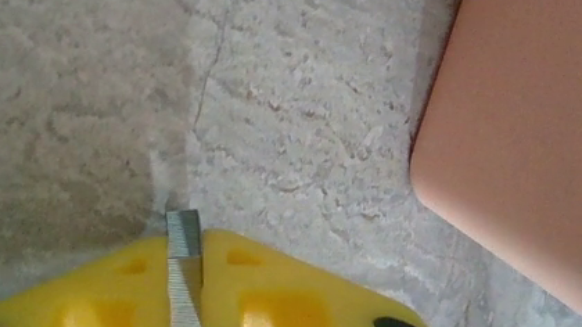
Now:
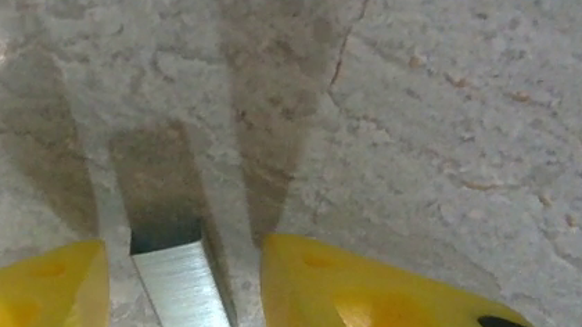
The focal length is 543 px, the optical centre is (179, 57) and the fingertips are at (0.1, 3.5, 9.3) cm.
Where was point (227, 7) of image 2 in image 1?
[117, 61]
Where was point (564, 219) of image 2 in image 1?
[335, 202]
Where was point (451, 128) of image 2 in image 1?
[272, 145]
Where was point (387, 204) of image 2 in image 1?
[233, 221]
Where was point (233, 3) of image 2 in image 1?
[122, 57]
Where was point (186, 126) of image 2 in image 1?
[77, 185]
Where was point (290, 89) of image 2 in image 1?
[165, 132]
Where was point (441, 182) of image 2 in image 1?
[267, 192]
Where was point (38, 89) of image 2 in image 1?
out of view
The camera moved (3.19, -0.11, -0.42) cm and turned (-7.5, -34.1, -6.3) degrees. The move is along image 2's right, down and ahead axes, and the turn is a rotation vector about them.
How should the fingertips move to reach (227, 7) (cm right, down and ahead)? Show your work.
In image 1: (117, 61)
Lens distortion: small
With the camera's turn undone = (117, 61) rotated by (7.5, 34.1, 6.3) degrees = (468, -4)
Disparity in x = 468 - 227 = 241 px
Pixels from centre = 468 - 179 = 289 px
Depth = (focal length * move right - pixels from centre * move ahead) / disparity = (543 * 3.19 - 289 * (-0.42)) / 241 = (1732.17 - (-121.38)) / 241 = 1853.55 / 241 = 7.7 cm
Right of the camera = (x - centre x) * depth / focal length = (227 - 179) * 7.7 / 543 = 0.7 cm
Down from the camera = (y - centre y) * depth / focal length = (7 - 57) * 7.7 / 543 = -0.7 cm
Offset = (right, down, depth) - fingertips = (0.7, -0.7, 7.7) - (0.1, 3.5, 9.3) = (0.6, -4.2, -1.6) cm
Between the fingers? no
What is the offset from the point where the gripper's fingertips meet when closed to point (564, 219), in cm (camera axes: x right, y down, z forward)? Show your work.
In image 1: (335, 202)
Lens distortion: small
With the camera's turn undone = (335, 202) rotated by (7.5, 34.1, 6.3) degrees = (784, 221)
Disparity in x = 784 - 564 = 220 px
Pixels from centre = 784 - 179 = 605 px
Depth = (focal length * move right - pixels from centre * move ahead) / disparity = (543 * 3.19 - 605 * (-0.42)) / 220 = (1732.17 - (-254.1)) / 220 = 1986.27 / 220 = 9.0 cm
Right of the camera = (x - centre x) * depth / focal length = (564 - 179) * 9.0 / 543 = 6.4 cm
Down from the camera = (y - centre y) * depth / focal length = (219 - 57) * 9.0 / 543 = 2.7 cm
Offset = (right, down, depth) - fingertips = (6.4, 2.7, 9.0) - (0.1, 3.5, 9.3) = (6.3, -0.8, -0.3) cm
Between the fingers? no
